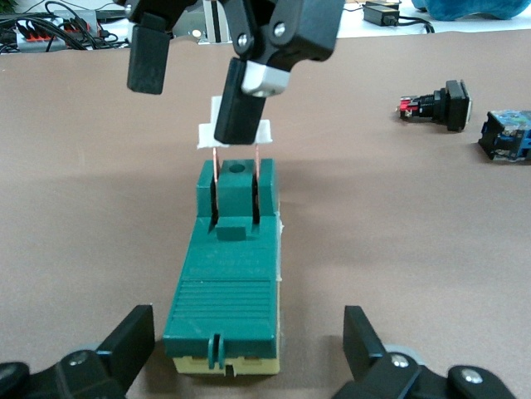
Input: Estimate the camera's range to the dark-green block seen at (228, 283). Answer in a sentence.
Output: The depth of the dark-green block seen at (228, 283) is 0.135 m.
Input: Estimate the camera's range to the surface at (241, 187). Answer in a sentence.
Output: The depth of the surface at (241, 187) is 0.164 m.
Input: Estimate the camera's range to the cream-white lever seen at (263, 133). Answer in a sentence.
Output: The depth of the cream-white lever seen at (263, 133) is 0.175 m.
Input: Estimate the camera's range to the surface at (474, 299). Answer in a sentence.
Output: The depth of the surface at (474, 299) is 0.162 m.
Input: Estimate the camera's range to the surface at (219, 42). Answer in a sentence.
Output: The depth of the surface at (219, 42) is 0.614 m.
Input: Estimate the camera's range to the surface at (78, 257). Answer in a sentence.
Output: The depth of the surface at (78, 257) is 0.195 m.
